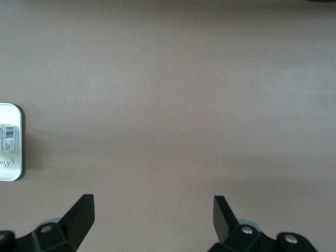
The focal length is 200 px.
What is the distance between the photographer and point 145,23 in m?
0.536

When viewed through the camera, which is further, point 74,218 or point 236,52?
point 236,52

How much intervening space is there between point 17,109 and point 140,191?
0.410 meters

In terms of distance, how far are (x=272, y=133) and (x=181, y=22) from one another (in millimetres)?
388

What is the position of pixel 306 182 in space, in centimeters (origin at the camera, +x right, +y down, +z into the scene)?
(38.5, 15.6, 56.6)

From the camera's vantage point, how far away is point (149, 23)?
0.536m

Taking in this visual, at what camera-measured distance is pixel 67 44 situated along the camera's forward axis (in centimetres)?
54.6

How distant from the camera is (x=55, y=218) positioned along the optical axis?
59.2 centimetres

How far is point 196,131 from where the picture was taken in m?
0.559

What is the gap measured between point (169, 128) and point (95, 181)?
0.263 m

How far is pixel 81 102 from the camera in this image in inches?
22.03

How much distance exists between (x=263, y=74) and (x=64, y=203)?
66.6 cm

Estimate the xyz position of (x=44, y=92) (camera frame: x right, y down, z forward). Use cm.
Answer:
(-34.5, -9.5, 55.9)

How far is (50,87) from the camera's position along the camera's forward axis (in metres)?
0.557

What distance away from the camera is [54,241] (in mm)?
96

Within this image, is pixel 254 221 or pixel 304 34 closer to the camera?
pixel 304 34

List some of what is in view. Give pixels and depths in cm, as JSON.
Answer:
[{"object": "carton", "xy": [7, 138], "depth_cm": 56.4}]

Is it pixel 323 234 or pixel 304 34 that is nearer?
pixel 304 34
